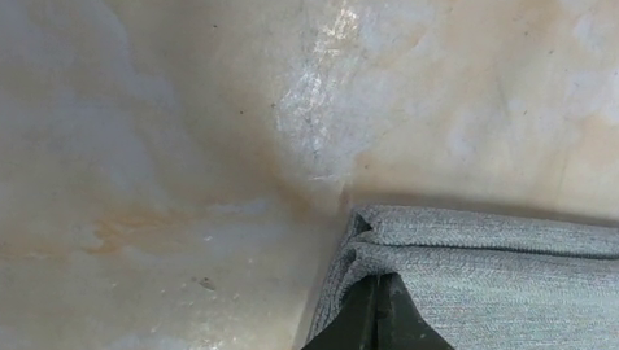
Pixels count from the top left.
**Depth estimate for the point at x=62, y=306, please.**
That's 0.123 meters.

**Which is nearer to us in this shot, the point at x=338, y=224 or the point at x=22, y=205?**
It looks like the point at x=22, y=205 is nearer.

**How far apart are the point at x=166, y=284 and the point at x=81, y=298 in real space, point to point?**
About 0.017 meters apart.

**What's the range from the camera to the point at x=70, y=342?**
Close to 0.128 meters.

